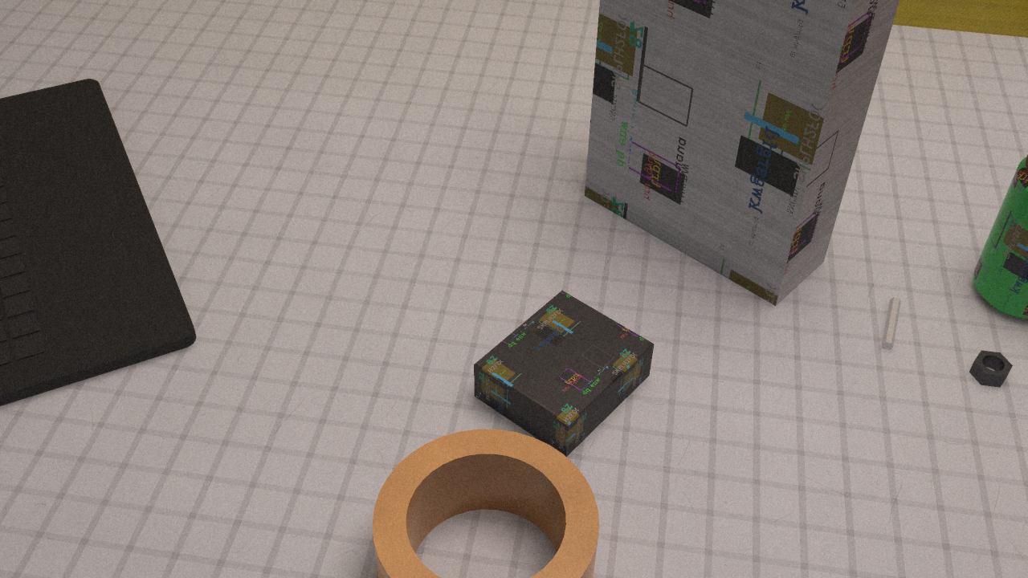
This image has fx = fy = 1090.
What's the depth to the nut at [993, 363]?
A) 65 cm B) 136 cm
A) 65 cm
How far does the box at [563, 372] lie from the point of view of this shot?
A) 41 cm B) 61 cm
B) 61 cm
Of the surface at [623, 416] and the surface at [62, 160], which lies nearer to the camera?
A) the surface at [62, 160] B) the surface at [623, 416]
B) the surface at [623, 416]
